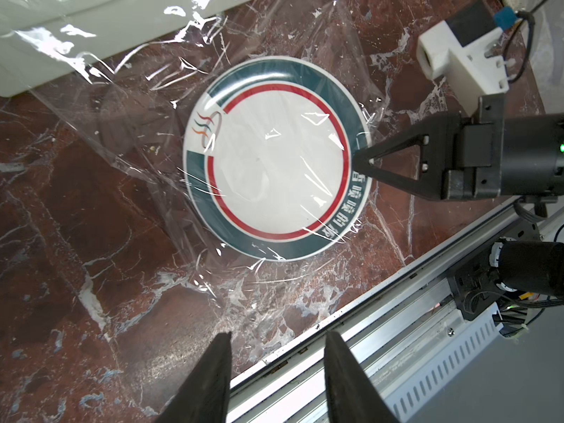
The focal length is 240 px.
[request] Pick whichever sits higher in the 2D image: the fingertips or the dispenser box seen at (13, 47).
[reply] the dispenser box seen at (13, 47)
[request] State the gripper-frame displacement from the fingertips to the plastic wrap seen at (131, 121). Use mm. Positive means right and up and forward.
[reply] [-130, 59, 161]
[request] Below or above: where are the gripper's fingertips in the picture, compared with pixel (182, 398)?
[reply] above
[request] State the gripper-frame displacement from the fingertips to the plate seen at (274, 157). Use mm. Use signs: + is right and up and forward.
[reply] [-2, 24, 173]
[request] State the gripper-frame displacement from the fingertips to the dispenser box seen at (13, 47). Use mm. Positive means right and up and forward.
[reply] [-211, 112, 161]
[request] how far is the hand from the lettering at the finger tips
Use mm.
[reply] 178
